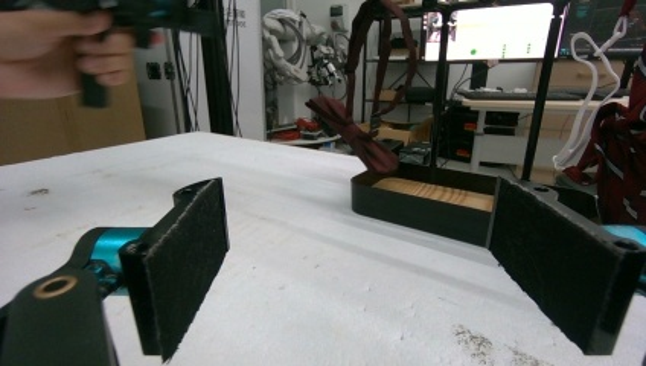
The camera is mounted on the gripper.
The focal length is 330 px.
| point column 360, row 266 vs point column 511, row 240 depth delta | 14.7 centimetres. |
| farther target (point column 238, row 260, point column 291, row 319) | Point column 238, row 260. |
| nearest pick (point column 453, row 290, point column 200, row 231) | Point column 200, row 231. |
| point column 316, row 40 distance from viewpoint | 308.0 centimetres. |
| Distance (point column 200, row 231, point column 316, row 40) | 328.1 centimetres. |
